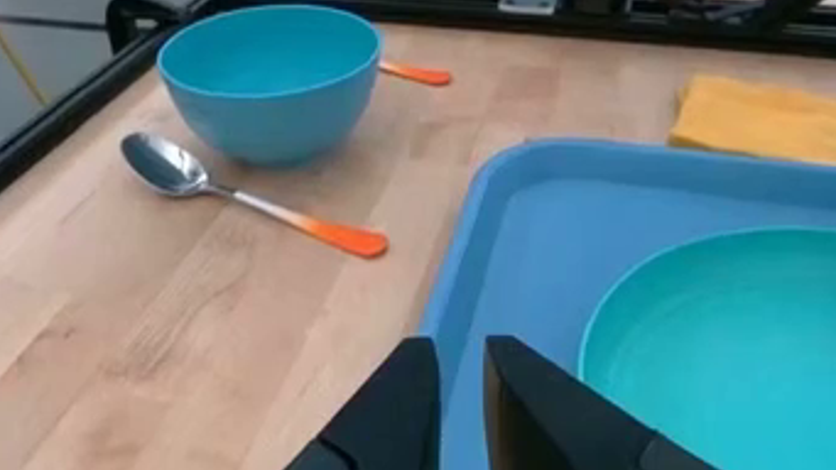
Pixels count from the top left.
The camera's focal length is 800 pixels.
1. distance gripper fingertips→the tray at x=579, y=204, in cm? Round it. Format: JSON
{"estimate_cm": 41}
